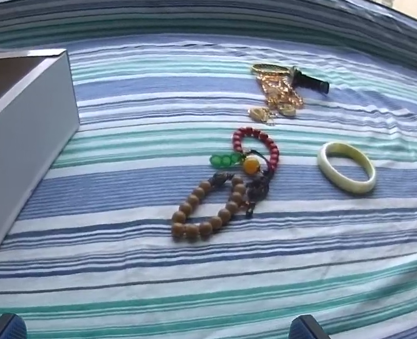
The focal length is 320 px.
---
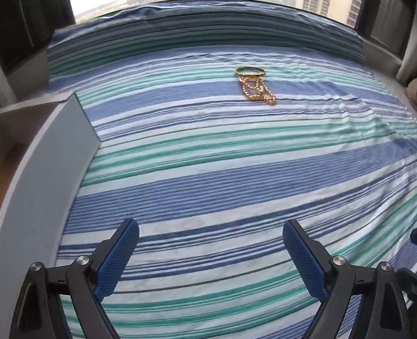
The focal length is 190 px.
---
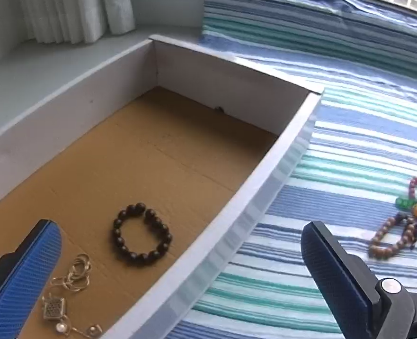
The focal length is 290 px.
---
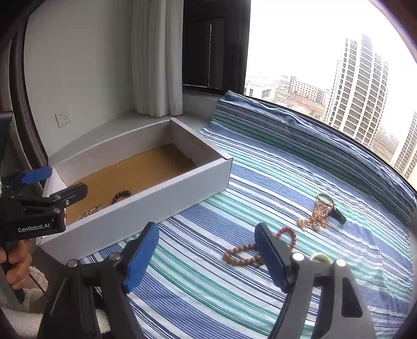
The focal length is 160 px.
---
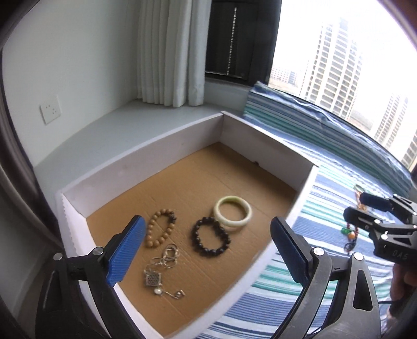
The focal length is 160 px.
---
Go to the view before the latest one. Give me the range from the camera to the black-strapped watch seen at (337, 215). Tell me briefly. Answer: Looks like 329mm.
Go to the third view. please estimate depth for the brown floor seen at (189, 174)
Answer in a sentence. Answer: It's roughly 396mm from the lens.
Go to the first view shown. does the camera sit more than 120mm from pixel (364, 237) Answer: yes
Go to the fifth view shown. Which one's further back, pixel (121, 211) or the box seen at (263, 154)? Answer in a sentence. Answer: The box seen at (263, 154) is farther.
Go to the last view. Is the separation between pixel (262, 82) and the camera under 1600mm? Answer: yes
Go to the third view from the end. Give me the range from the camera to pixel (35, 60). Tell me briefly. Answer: 663mm or so.
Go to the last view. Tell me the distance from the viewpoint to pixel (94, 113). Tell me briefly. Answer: Looks like 583mm.
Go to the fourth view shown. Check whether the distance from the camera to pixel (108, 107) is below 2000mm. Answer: yes
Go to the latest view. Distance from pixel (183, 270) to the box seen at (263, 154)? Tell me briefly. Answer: Around 341mm, point to point.
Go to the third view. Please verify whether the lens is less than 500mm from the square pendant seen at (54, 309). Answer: yes
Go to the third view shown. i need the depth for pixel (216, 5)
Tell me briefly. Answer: Approximately 651mm.
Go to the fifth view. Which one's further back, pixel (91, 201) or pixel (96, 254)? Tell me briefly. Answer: Pixel (91, 201).
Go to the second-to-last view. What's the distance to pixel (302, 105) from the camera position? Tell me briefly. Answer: 624mm from the camera.
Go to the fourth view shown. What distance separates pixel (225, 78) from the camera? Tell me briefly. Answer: Close to 736mm.
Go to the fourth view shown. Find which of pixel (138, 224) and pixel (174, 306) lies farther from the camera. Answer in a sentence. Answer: Pixel (138, 224) is further.
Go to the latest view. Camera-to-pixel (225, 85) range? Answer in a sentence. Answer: The camera is 670mm from pixel (225, 85).
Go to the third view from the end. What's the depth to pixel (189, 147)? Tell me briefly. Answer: Close to 429mm.
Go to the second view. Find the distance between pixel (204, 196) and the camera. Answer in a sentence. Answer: That's 218mm.
